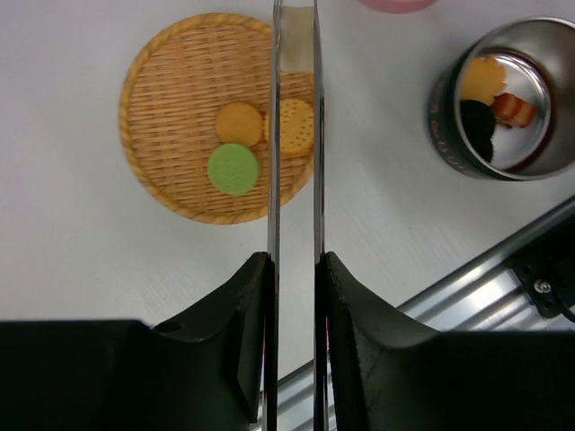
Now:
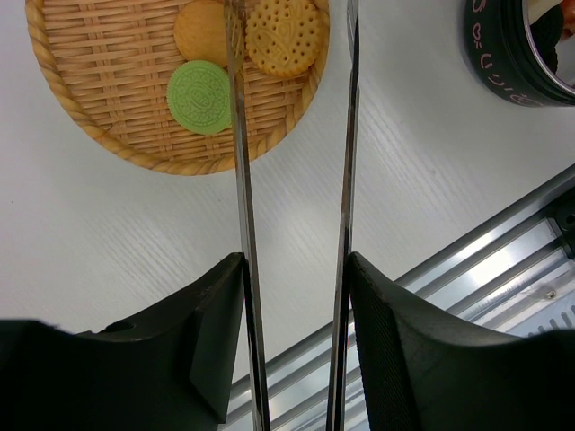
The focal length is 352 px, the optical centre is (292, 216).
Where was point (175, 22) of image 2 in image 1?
[216, 116]
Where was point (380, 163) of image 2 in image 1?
[367, 220]
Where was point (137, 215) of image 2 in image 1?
[176, 253]
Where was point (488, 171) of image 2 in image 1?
[455, 228]
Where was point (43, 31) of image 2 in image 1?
[127, 122]
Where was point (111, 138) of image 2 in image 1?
[164, 196]
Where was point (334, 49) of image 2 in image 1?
[331, 135]
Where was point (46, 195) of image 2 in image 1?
[110, 235]
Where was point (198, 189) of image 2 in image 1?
[224, 236]
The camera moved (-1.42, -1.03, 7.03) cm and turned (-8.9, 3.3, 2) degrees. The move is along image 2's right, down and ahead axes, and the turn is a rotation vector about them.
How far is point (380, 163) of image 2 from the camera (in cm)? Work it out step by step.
Match in image 1: (367, 220)
Lens distortion: small
Corrected for the turn = (367, 220) rotated by (8.9, -3.3, -2) degrees = (346, 163)
Parallax in x = 346 − 380 = -34 px
Pixels from centre = 346 − 292 = 54 px
Depth = (focal length × move right − pixels from centre × move ahead) / parallax = (352 × (-1.42) − 54 × 7.03) / (-34) = (-499.84 − 379.62) / (-34) = -879.46 / (-34) = 25.9 cm
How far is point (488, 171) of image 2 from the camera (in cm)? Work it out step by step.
Match in image 1: (455, 228)
Lens distortion: small
Corrected for the turn = (455, 228) rotated by (8.9, -3.3, -2) degrees = (432, 168)
Parallax in x = 432 − 488 = -56 px
Pixels from centre = 432 − 292 = 140 px
Depth = (focal length × move right − pixels from centre × move ahead) / parallax = (352 × (-1.42) − 140 × 7.03) / (-56) = (-499.84 − 984.2) / (-56) = -1484.04 / (-56) = 26.5 cm
